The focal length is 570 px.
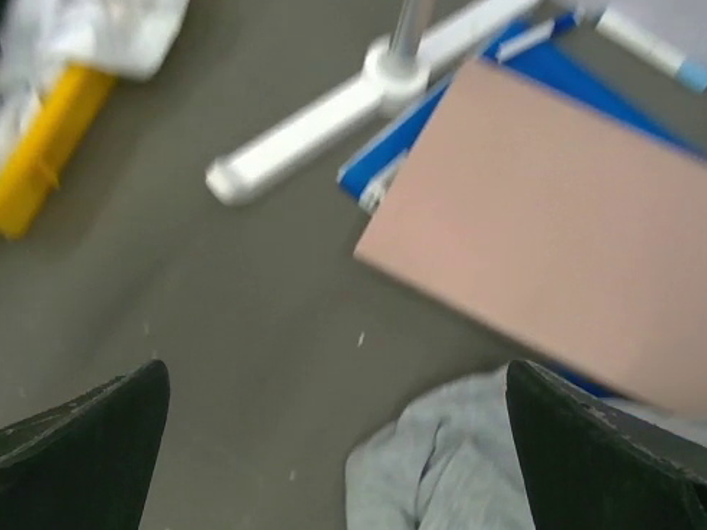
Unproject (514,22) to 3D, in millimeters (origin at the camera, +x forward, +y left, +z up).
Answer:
(537, -151, 226)

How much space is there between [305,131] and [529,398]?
1.202 feet

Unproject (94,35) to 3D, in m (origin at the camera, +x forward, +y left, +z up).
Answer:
(0.409, 0.185, 0.164)

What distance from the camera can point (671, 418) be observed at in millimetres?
378

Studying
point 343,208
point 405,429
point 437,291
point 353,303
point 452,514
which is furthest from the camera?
point 343,208

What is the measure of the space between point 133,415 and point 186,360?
290 millimetres

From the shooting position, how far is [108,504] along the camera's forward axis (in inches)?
4.28

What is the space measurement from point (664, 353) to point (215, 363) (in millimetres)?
321

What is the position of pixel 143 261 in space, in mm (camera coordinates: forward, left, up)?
(427, 159, 2)

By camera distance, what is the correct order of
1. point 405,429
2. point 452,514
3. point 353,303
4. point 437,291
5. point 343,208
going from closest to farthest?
1. point 452,514
2. point 405,429
3. point 437,291
4. point 353,303
5. point 343,208

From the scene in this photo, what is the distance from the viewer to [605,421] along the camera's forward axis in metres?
0.100

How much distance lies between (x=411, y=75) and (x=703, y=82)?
285 millimetres

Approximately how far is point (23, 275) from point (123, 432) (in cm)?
35.9

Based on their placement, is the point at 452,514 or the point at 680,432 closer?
the point at 452,514

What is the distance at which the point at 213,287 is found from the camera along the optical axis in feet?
1.390

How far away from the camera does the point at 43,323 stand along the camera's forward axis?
403 millimetres

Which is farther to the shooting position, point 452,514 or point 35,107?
point 35,107

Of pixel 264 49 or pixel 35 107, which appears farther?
pixel 264 49

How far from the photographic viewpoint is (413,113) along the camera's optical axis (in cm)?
48.9

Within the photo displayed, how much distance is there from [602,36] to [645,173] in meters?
0.164

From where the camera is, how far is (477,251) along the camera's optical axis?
0.410 meters

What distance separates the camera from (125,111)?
0.478m

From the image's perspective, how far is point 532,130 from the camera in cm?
47.6
